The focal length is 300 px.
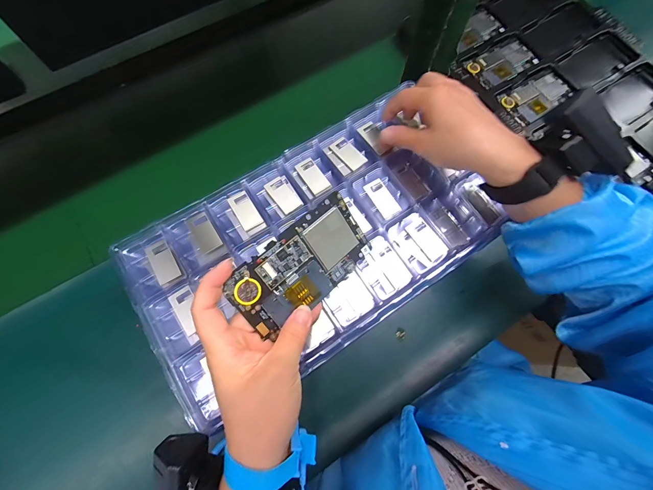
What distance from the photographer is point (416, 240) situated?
30.9 centimetres

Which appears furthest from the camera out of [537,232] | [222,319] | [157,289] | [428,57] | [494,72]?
[494,72]

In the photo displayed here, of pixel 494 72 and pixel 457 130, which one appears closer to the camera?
pixel 457 130

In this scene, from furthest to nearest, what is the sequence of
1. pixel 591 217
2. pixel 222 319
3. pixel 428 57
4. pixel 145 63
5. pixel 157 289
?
pixel 145 63 > pixel 428 57 > pixel 157 289 > pixel 591 217 > pixel 222 319

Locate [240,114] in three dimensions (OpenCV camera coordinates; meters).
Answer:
(-0.184, -0.278, 0.632)

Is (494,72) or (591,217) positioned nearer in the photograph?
(591,217)

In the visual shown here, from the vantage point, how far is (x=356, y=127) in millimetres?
348

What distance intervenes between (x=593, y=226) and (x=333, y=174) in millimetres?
237

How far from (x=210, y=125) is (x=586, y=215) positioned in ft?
2.151

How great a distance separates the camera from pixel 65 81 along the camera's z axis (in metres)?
0.541

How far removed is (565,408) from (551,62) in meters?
0.543

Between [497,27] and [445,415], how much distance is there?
0.622 meters

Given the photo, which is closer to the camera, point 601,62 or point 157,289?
point 157,289

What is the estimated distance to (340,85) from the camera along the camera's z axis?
21.40 inches

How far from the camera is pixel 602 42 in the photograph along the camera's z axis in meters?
0.515

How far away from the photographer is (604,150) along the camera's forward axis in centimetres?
22.7

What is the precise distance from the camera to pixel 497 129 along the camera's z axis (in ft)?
0.837

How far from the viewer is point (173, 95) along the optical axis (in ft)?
1.994

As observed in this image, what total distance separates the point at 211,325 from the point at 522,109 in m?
0.540

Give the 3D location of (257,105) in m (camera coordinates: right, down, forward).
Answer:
(-0.144, -0.292, 0.621)

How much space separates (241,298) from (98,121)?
60.2 centimetres

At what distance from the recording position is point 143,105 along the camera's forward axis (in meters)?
0.603

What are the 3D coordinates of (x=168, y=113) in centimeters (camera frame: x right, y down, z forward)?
(-33.2, -27.5, 62.1)
